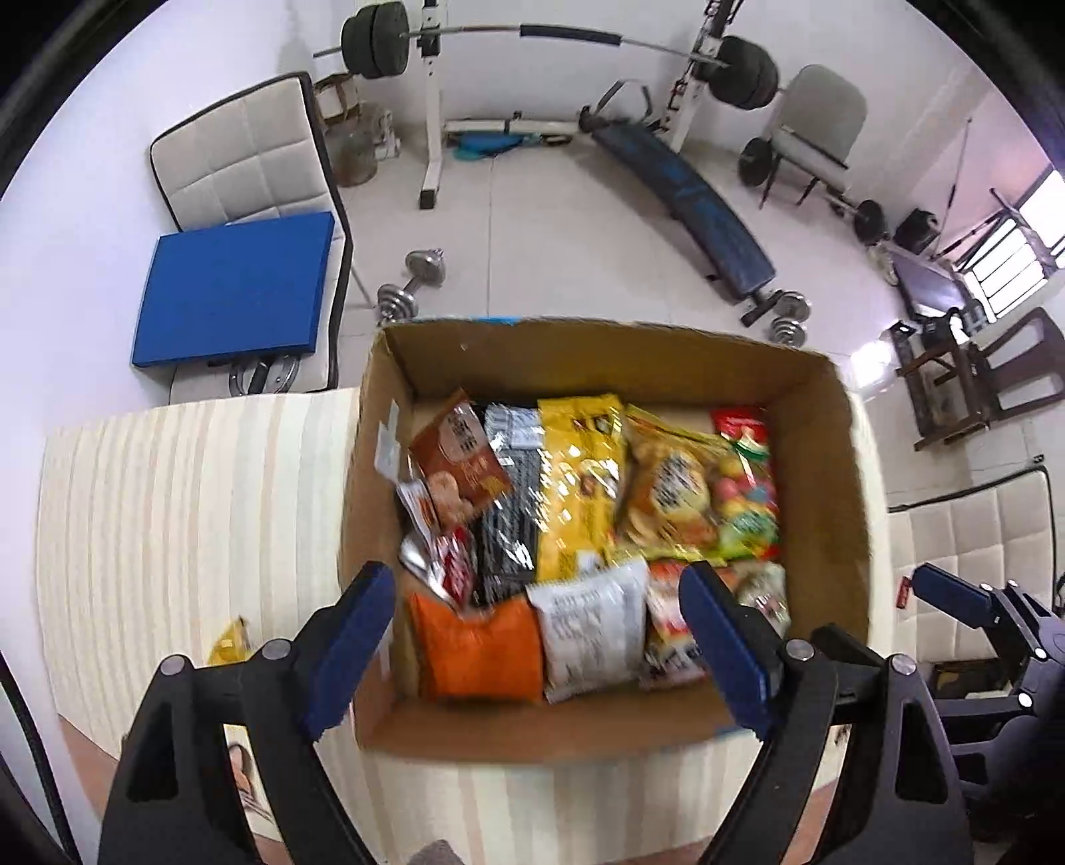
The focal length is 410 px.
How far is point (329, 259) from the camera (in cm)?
71.4
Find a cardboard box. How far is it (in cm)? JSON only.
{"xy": [505, 359], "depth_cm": 26.8}
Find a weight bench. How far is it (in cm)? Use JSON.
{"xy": [685, 206], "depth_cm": 118.3}
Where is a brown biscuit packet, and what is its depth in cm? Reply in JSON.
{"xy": [462, 462], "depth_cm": 27.2}
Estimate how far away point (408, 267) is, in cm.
113.9
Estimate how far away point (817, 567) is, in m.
0.262
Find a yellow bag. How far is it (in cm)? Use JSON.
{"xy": [579, 492], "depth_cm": 27.8}
